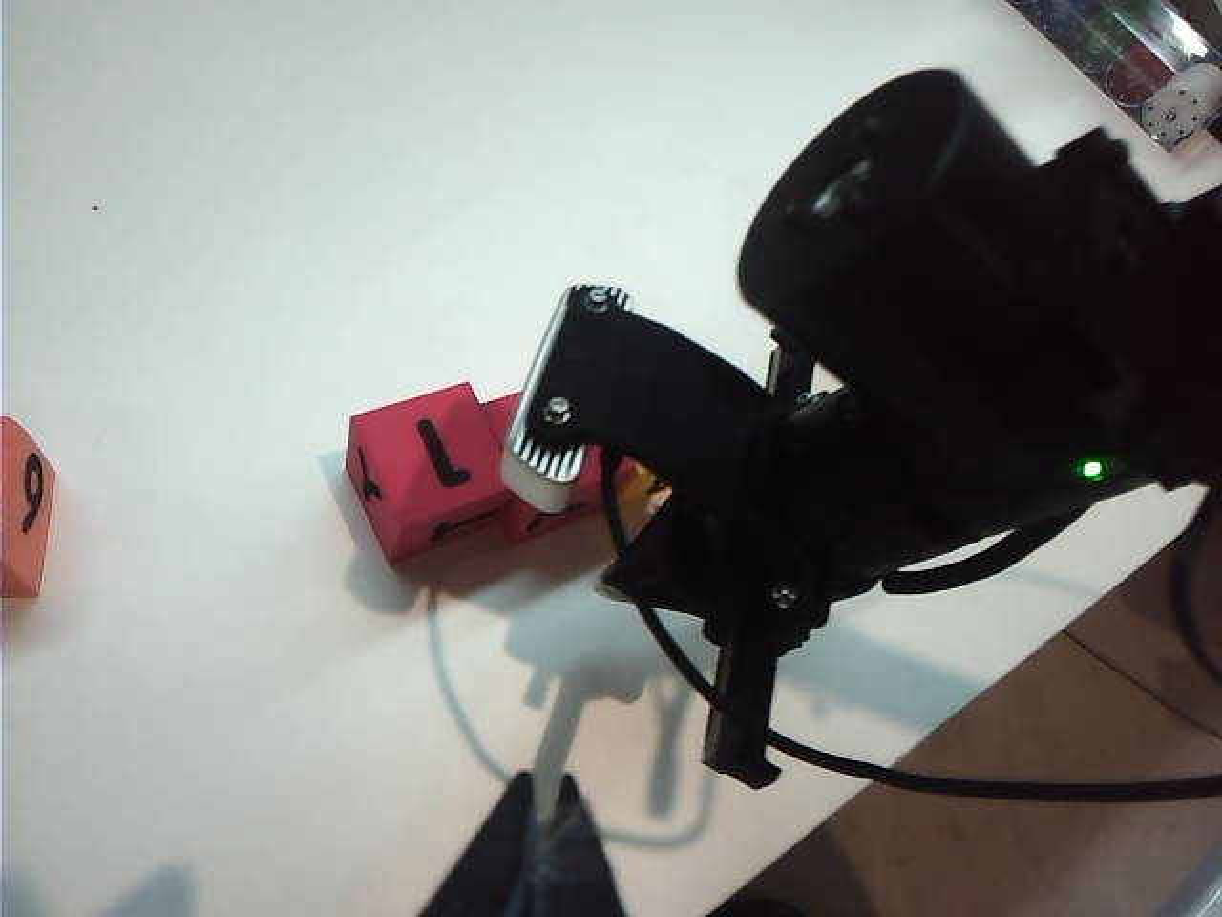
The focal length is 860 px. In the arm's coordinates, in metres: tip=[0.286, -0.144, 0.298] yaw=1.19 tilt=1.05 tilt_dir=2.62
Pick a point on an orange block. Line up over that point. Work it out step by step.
Orange block: pixel (27, 478)
Spot straight below the gripper: (420, 916)
Offset right in the image ≈ -0.159 m
Offset up in the image ≈ 0.134 m
Image right, in the arm's axes = (cos(yaw), sin(yaw)) = (cos(1.19), sin(1.19)) = (0.372, 0.928)
Image up, in the arm's axes = (-sin(yaw), cos(yaw)) = (-0.928, 0.372)
Move = offset right × image right + offset up × image up = -0.159 × (0.372, 0.928) + 0.134 × (-0.928, 0.372) = (-0.184, -0.098) m
Goal = tip + move = (0.286, -0.144) + (-0.184, -0.098) = (0.102, -0.242) m
Length of the move = √((-0.184)² + (-0.098)²) = 0.208 m
Already lined up (within 0.02 m)? 0.208 ≥ 0.02, so no
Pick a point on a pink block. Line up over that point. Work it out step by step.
Pink block: pixel (422, 453)
Spot straight below the gripper: (420, 916)
Offset right in the image ≈ -0.023 m
Offset up in the image ≈ 0.149 m
Image right, in the arm's axes = (cos(yaw), sin(yaw)) = (cos(1.19), sin(1.19)) = (0.372, 0.928)
Image up, in the arm's axes = (-sin(yaw), cos(yaw)) = (-0.928, 0.372)
Move = offset right × image right + offset up × image up = -0.023 × (0.372, 0.928) + 0.149 × (-0.928, 0.372) = (-0.147, 0.034) m
Goal = tip + move = (0.286, -0.144) + (-0.147, 0.034) = (0.139, -0.110) m
Length of the move = √((-0.147)² + 0.034²) = 0.151 m
Already lined up (within 0.02 m)? 0.151 ≥ 0.02, so no
